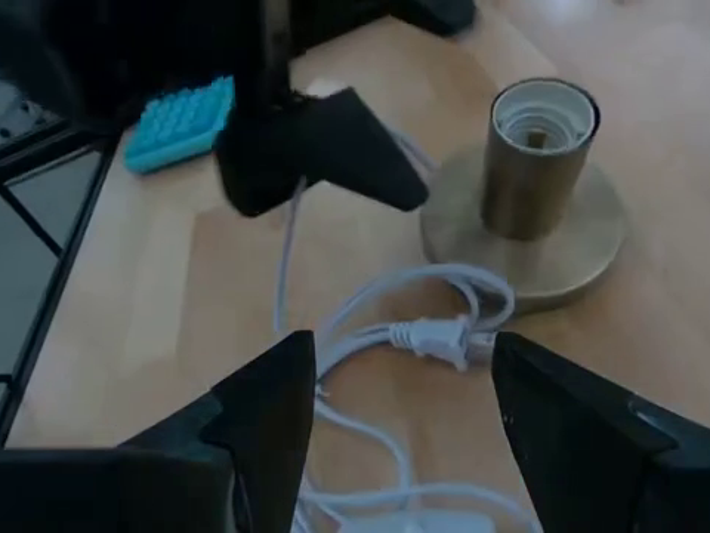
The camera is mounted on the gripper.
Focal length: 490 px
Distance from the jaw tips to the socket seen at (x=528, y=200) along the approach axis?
11.7 cm.
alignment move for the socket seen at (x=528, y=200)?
6.4 cm right, then 0.9 cm up.
